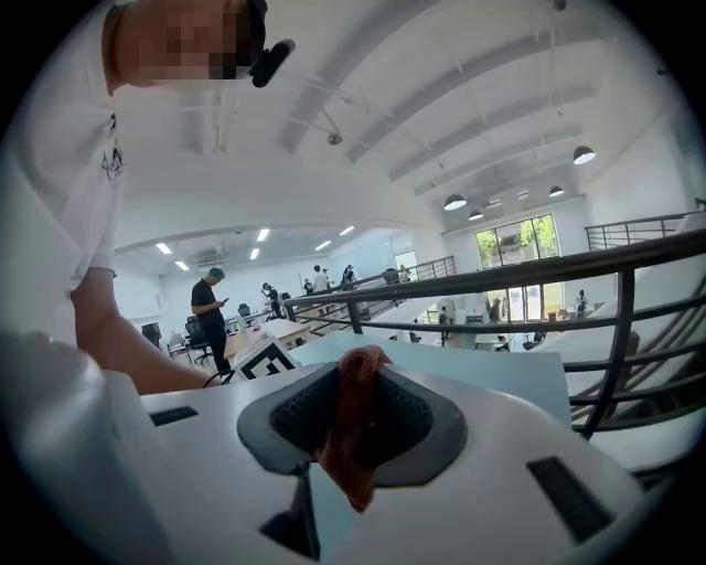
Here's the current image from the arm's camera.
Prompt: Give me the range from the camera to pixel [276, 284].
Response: 605 cm

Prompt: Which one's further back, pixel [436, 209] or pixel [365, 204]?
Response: pixel [436, 209]

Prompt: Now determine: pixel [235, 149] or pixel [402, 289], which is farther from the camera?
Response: pixel [235, 149]

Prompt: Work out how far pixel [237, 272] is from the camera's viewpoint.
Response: 544 cm

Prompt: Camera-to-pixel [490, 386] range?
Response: 33 cm

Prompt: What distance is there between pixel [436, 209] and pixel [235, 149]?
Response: 683 cm

